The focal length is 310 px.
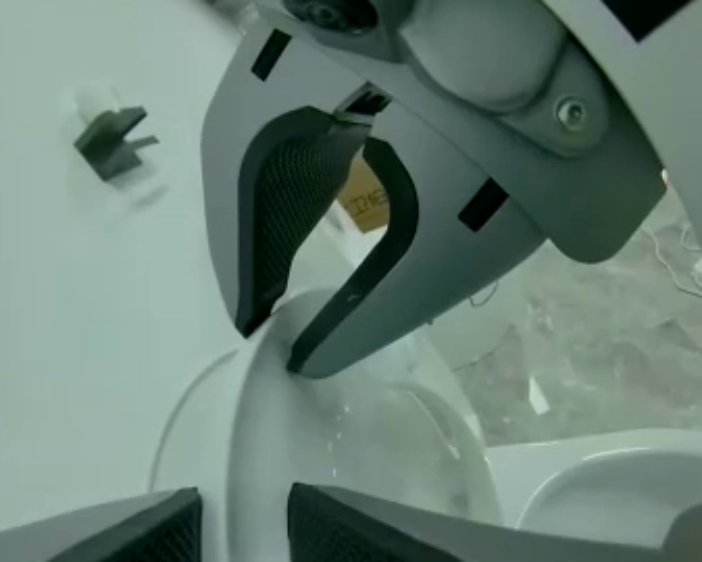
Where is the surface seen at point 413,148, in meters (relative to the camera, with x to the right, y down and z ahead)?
(0.019, -0.038, 0.093)

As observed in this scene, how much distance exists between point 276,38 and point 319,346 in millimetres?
112

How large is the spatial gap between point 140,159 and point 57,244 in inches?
14.62

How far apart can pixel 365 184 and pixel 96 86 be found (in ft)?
3.584

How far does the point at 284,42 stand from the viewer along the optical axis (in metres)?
0.093

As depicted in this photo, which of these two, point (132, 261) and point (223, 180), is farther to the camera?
point (132, 261)

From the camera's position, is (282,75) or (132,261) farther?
(132,261)

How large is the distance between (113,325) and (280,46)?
463 millimetres

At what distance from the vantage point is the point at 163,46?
1.051 m

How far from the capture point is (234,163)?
110mm

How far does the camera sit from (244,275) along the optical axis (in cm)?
12.3

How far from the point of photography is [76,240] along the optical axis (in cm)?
37.2

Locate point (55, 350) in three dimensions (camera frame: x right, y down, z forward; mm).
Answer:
(-366, 79, 273)

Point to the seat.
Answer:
[255, 442]

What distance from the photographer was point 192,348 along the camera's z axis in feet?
1.750

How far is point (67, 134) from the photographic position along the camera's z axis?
42.5cm

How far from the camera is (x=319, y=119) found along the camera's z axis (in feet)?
0.327

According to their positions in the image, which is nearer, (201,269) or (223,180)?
(223,180)
